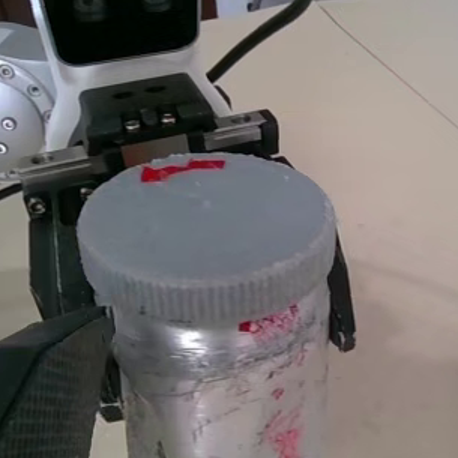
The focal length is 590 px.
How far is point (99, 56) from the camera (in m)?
0.169
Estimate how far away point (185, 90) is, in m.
0.178
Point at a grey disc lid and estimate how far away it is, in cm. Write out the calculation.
Location: (221, 236)
Edges: (80, 244), (335, 233)
Apparent size = √((335 − 80)² + (244 − 233)²) = 255 px
Real size ≈ 4.4 cm
Depth = focal length × real size / apparent size = 590 × 4.4 / 255 = 10.2 cm
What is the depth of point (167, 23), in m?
0.167
